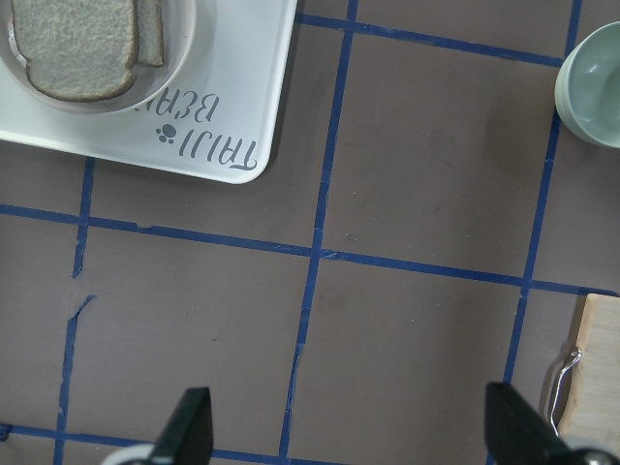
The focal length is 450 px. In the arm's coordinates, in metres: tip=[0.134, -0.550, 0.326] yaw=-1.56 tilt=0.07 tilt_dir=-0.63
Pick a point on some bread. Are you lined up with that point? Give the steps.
Bread: pixel (78, 48)
Spot straight below the gripper: (311, 275)
Gap right in the picture ~ -0.218 m
Gap up in the picture ~ 0.227 m
Picture right, in the arm's axes = (cos(yaw), sin(yaw)) = (cos(-1.56), sin(-1.56)) = (0.011, -1.000)
Picture up, in the arm's axes = (-sin(yaw), cos(yaw)) = (1.000, 0.011)
Move = gap right * picture right + gap up * picture up = -0.218 * (0.011, -1.000) + 0.227 * (1.000, 0.011) = (0.225, 0.220) m
Goal = tip + move = (0.134, -0.550) + (0.225, 0.220) = (0.359, -0.330) m
Length of the move = sqrt(0.225**2 + 0.220**2) = 0.315 m
Lined up (within 0.02 m)? 0.315 >= 0.02, so no
